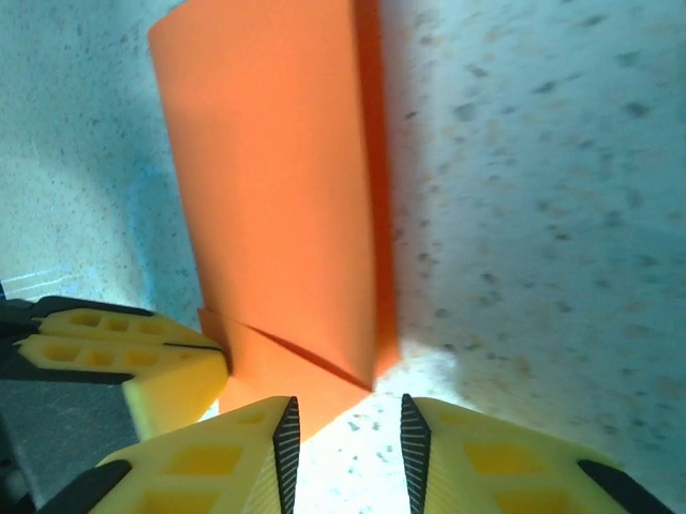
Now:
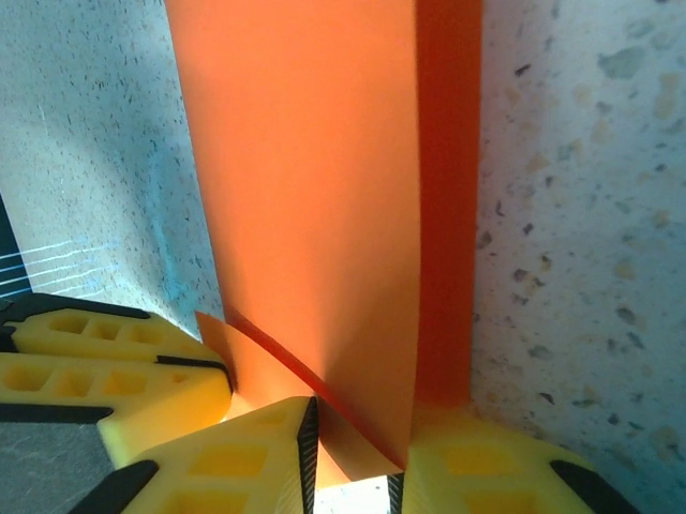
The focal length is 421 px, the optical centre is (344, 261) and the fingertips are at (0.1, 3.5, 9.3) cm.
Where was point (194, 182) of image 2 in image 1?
[179, 202]
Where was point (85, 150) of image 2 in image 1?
[77, 179]
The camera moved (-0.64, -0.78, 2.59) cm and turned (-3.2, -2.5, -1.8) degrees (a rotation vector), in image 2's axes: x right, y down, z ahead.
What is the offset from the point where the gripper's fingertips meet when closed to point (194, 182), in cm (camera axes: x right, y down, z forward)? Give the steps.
In image 1: (179, 202)
Lens distortion: small
Corrected for the turn = (179, 202) rotated by (3.2, 2.5, 1.8) degrees = (201, 174)
Disparity in y = 174 - 182 = -8 px, too small to triangulate
Estimated depth: about 13.9 cm
Right of the camera = (x - centre x) * depth / focal length = (194 - 344) * 13.9 / 421 = -5.0 cm
Down from the camera = (y - centre y) * depth / focal length = (182 - 261) * 13.9 / 421 = -2.6 cm
Offset = (right, down, depth) - fingertips = (-5.0, -2.6, 13.9) - (0.1, 3.5, 9.3) = (-5.1, -6.1, 4.6) cm
Between the fingers? no
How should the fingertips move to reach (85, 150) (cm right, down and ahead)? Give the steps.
In image 1: (77, 179)
Lens distortion: small
Corrected for the turn = (77, 179) rotated by (3.2, 2.5, 1.8) degrees = (102, 149)
Disparity in x = 102 - 85 = 17 px
Pixels from centre = 102 - 344 = -242 px
Depth = (focal length * move right - pixels from centre * move ahead) / disparity = (421 * (-0.64) - (-242) * 2.59) / 17 = (-269.44 - (-626.78)) / 17 = 357.34 / 17 = 21.0 cm
Right of the camera: about -13.1 cm
Down from the camera: about -5.6 cm
Offset = (right, down, depth) - fingertips = (-13.1, -5.6, 21.0) - (0.1, 3.5, 9.3) = (-13.2, -9.1, 11.7) cm
Between the fingers? no
